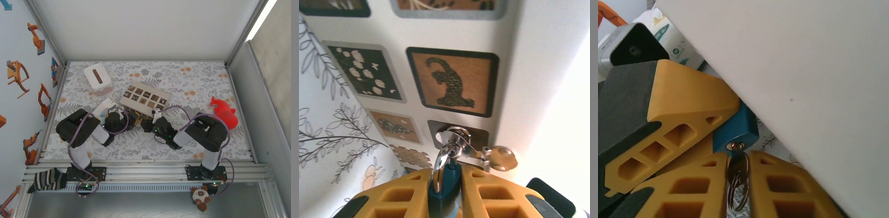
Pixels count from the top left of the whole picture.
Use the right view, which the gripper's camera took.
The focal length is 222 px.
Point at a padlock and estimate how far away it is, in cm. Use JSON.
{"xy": [737, 130], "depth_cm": 9.6}
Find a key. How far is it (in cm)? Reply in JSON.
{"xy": [737, 165], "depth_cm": 9.5}
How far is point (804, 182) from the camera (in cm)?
7.0
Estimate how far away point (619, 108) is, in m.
0.09
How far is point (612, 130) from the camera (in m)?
0.08
